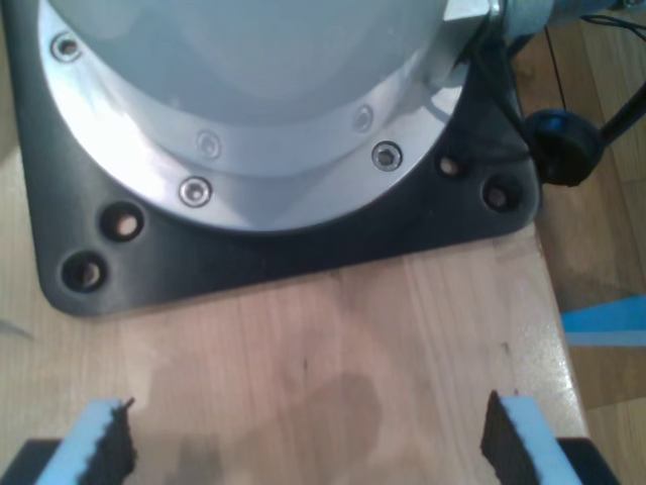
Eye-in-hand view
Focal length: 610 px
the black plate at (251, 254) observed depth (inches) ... 7.1
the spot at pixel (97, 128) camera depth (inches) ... 6.7
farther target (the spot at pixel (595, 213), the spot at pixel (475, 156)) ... spot at pixel (595, 213)
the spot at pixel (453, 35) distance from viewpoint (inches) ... 6.0
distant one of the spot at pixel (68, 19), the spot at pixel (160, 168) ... spot at pixel (160, 168)
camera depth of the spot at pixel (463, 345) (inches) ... 7.3
